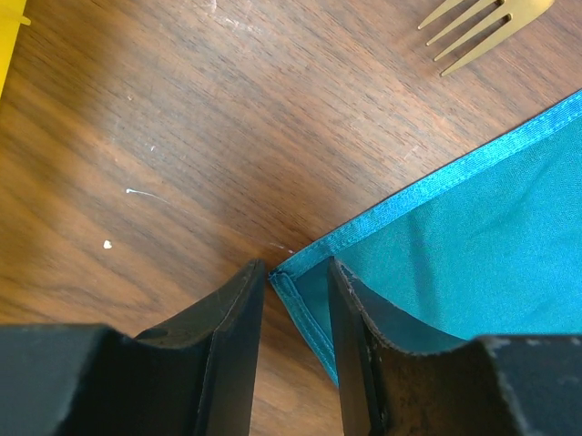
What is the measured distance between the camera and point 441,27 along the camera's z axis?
0.419 ft

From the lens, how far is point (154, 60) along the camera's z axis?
0.434 feet

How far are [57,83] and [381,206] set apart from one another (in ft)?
0.434

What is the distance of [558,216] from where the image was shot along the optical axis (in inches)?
5.69

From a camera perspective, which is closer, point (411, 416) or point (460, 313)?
point (411, 416)

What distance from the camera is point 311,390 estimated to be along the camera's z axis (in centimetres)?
16.9

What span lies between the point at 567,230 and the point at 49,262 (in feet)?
0.722

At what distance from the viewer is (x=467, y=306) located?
0.156 m

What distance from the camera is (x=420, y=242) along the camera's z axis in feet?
0.487

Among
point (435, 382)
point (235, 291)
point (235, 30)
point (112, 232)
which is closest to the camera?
point (435, 382)

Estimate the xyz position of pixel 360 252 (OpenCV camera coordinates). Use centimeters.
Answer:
(2.9, 1.5, 15.0)

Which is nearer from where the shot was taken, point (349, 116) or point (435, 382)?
point (435, 382)

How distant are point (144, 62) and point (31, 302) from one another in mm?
116

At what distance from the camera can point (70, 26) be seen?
0.130 meters

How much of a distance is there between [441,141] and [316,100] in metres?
0.051

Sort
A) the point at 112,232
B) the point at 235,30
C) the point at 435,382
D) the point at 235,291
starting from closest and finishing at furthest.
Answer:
the point at 435,382, the point at 235,291, the point at 235,30, the point at 112,232

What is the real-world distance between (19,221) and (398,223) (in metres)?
0.157

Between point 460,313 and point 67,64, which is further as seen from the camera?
point 460,313

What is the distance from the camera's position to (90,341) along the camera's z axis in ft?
0.110

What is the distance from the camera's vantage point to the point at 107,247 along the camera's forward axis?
0.497ft

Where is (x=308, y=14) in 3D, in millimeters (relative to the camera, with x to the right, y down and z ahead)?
(6, -73, 128)

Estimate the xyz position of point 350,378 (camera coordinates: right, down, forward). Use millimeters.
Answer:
(14, 38, 83)

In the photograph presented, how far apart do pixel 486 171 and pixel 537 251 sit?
43mm
